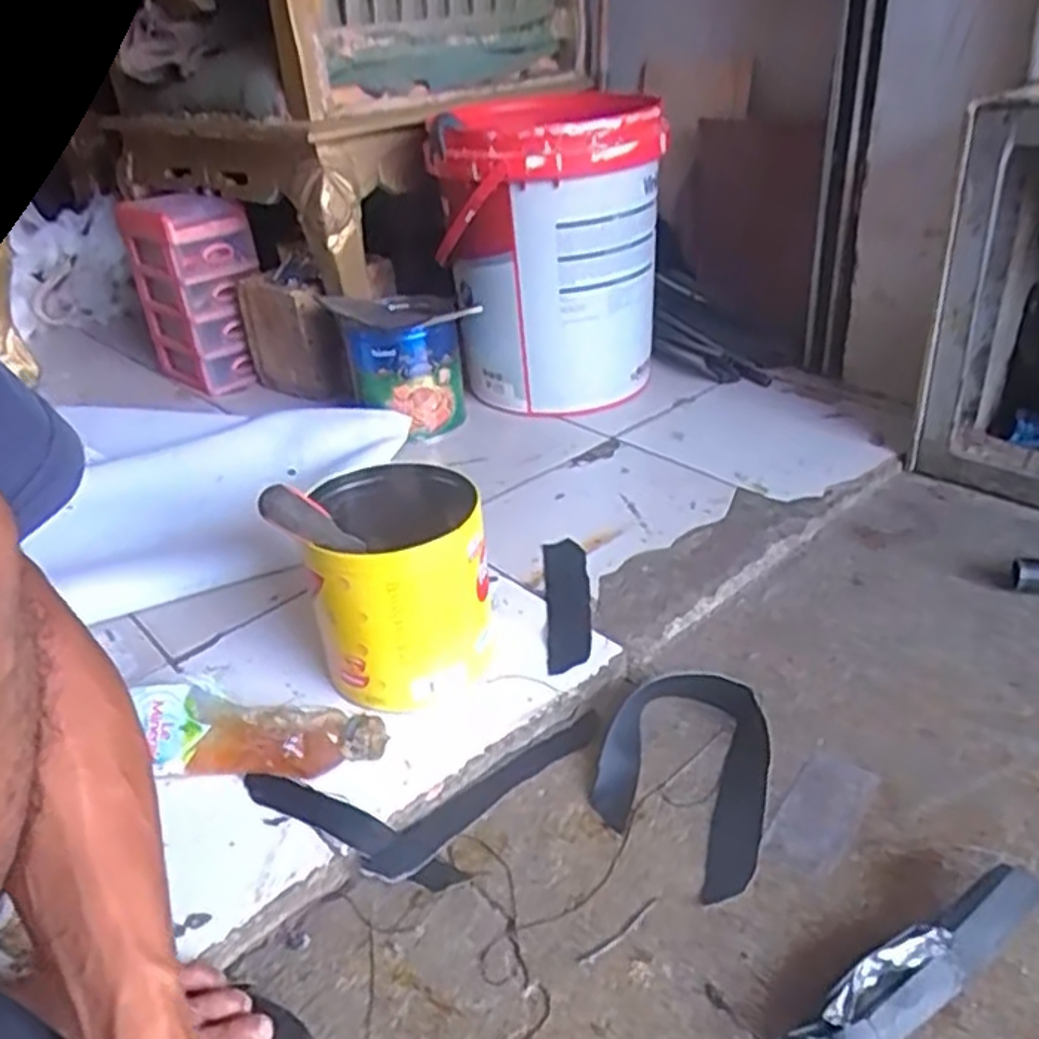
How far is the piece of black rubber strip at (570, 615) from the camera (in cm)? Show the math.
Edges: (564, 538), (570, 670)
Actual size ≈ 12.6 cm
Size in the image = √((570 - 564)² + (670 - 538)²) = 132 px
Focal length ≈ 850 px
Distance = focal length · actual size / size in the image = 850 · 12.6 / 132 = 81.1 cm
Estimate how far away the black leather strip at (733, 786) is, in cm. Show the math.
Edges: (703, 672), (703, 904)
Actual size ≈ 17.3 cm
Size in the image = 904 - 672 = 232 px
Distance = focal length · actual size / size in the image = 850 · 17.3 / 232 = 63.4 cm
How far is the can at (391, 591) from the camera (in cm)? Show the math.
Edges: (397, 463), (397, 714)
Actual size ≈ 21.2 cm
Size in the image = 714 - 463 = 251 px
Distance = focal length · actual size / size in the image = 850 · 21.2 / 251 = 71.8 cm
